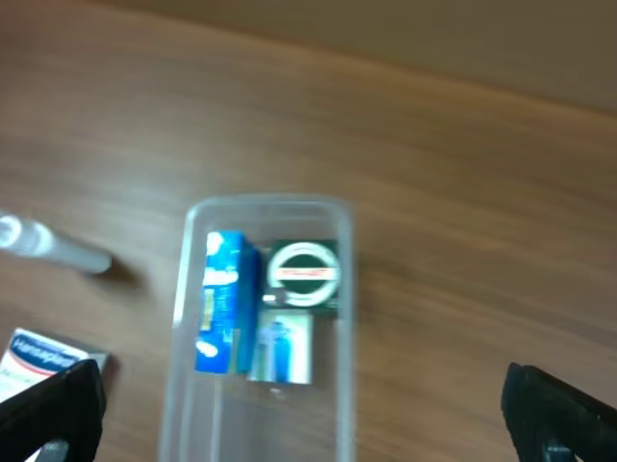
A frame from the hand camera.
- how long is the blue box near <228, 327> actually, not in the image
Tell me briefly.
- I'd put the blue box near <228, 327> at 4.4 in.
